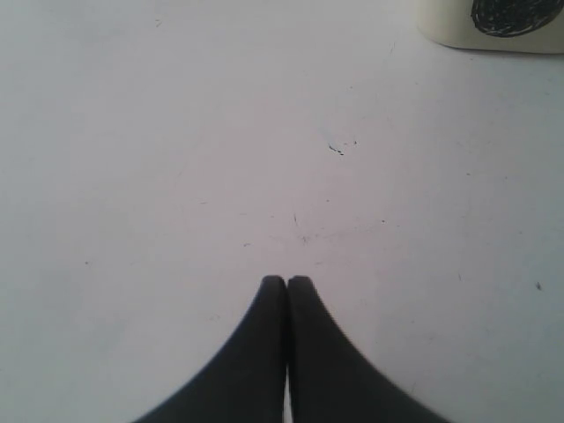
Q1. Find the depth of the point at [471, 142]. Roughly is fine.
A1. 12 in.

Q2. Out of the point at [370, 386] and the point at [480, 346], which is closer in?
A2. The point at [370, 386].

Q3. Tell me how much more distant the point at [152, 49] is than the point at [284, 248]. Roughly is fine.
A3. 6 in.

